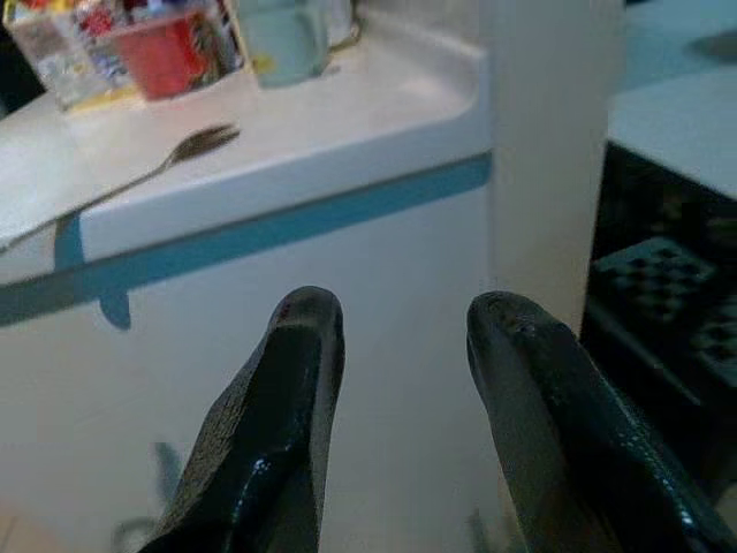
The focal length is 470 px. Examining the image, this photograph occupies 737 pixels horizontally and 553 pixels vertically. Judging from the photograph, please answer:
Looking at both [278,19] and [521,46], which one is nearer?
[521,46]

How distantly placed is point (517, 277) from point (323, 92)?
0.255m

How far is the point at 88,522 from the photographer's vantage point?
1.749ft

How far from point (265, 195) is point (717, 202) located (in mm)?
331

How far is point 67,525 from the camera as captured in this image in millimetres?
530

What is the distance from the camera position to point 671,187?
377 millimetres

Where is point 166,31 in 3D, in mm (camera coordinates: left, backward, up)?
(238, -543, 283)

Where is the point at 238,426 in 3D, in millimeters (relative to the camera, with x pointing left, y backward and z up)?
(17, -61, -20)

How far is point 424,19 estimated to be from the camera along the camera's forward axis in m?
0.416

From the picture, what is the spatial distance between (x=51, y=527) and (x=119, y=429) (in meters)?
0.188

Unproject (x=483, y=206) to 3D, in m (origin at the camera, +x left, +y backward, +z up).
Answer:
(-0.095, -0.390, 0.055)

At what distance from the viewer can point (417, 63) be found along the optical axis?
43.1 cm

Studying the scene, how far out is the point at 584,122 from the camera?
359 millimetres

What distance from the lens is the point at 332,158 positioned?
0.330 meters

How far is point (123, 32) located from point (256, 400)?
0.622 m

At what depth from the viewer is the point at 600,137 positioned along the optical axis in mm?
371

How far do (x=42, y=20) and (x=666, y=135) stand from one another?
0.747 metres

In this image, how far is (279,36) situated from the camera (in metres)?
0.480

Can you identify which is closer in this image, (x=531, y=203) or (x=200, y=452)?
(x=200, y=452)

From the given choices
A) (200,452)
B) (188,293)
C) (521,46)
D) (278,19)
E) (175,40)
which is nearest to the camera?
(200,452)

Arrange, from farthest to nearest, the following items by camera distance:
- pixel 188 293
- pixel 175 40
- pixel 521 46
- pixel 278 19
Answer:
pixel 175 40 → pixel 278 19 → pixel 188 293 → pixel 521 46

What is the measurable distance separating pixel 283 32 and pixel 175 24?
0.527 ft

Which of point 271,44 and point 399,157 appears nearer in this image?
point 399,157
